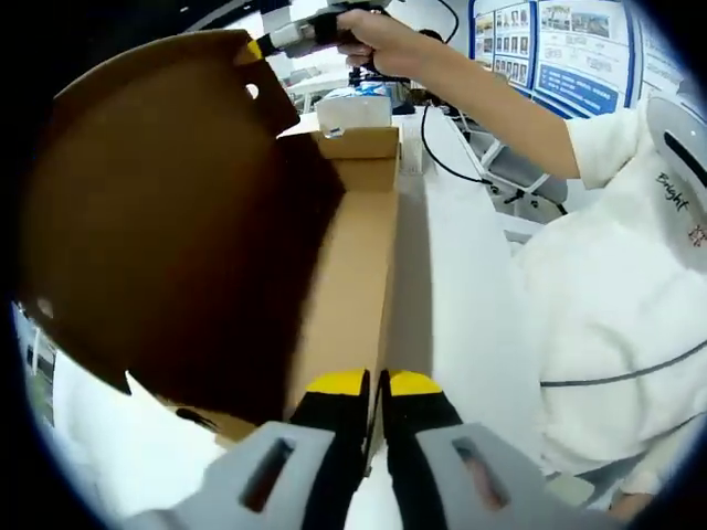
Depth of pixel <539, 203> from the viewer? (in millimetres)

Approximately 1263 millimetres.

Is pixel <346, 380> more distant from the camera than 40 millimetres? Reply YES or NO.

YES

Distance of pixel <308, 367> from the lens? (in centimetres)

The camera is 16.4 centimetres from pixel <308, 367>.

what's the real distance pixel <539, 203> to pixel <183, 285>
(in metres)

Just about 1.801 metres.

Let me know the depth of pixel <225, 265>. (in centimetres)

Somewhere near 17.7 centimetres.

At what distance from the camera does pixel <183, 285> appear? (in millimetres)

131 millimetres or so.

